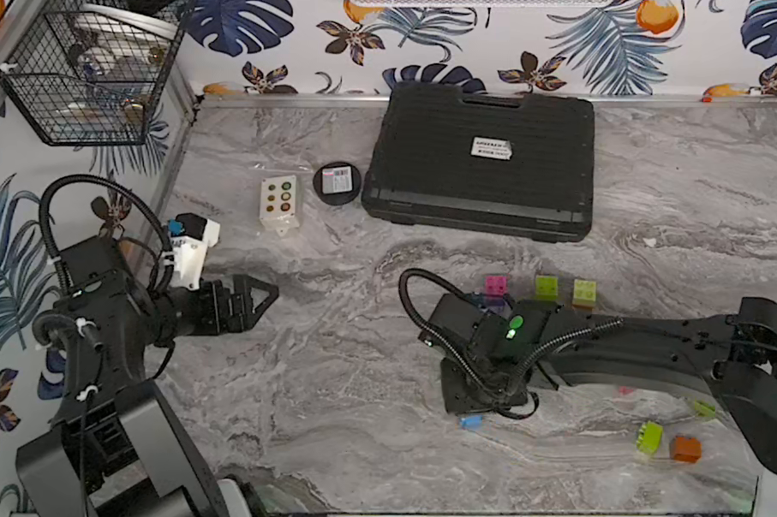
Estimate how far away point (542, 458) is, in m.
0.83
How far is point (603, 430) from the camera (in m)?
0.85
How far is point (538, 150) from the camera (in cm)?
106.9
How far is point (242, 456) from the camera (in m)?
0.83
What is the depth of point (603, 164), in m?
1.15
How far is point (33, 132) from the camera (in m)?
0.78
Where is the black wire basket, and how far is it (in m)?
(87, 58), 0.847 m
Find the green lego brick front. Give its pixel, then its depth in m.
(649, 437), 0.826 m
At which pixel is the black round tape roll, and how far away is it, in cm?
(337, 184), 109.0 cm
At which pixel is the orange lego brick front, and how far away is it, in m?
(684, 448), 0.837 m
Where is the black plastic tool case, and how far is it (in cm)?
(433, 146), 106.9 cm
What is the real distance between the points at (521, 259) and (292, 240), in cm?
37.3
